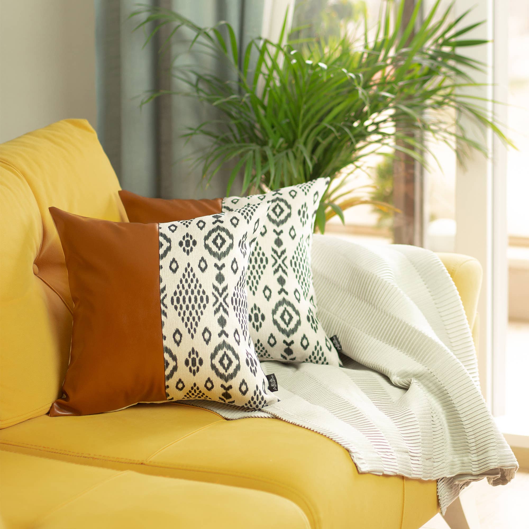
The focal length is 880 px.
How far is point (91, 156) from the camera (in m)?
2.189
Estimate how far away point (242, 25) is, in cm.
288.3
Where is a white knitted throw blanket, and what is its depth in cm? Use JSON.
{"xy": [392, 370], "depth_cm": 200.2}
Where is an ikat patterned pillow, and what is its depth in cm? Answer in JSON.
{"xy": [160, 312], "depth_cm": 179.4}
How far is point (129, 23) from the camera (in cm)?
292.1
